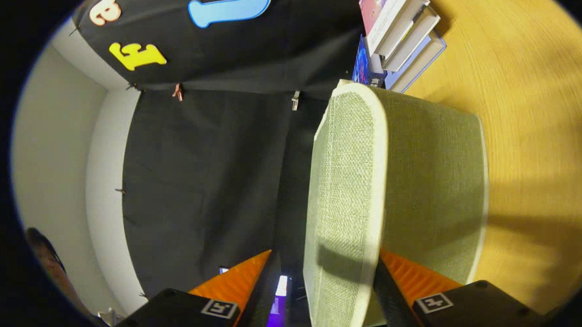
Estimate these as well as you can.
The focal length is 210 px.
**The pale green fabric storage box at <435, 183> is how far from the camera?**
The pale green fabric storage box at <435, 183> appears at a camera distance of 14.5 cm.

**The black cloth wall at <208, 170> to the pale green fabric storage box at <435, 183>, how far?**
In the real scene, the black cloth wall at <208, 170> and the pale green fabric storage box at <435, 183> are separated by 107.9 cm, point to point.

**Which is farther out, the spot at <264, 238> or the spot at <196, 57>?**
Ranking the spot at <264, 238> and the spot at <196, 57> by depth, the farther comes out as the spot at <264, 238>.

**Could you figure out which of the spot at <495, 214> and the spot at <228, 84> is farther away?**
In this photo, of the spot at <495, 214> and the spot at <228, 84>, the more distant one is the spot at <228, 84>.

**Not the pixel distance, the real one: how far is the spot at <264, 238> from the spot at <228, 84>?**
Going straight from the spot at <264, 238> to the spot at <228, 84> covers 93.3 cm.

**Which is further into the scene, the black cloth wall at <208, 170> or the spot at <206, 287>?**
Depth comparison of the black cloth wall at <208, 170> and the spot at <206, 287>: the farther is the black cloth wall at <208, 170>.

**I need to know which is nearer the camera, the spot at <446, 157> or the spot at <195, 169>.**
For the spot at <446, 157> versus the spot at <195, 169>, closer to the camera is the spot at <446, 157>.

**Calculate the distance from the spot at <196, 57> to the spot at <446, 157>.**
Taking depth into account, the spot at <196, 57> and the spot at <446, 157> are 105.6 cm apart.

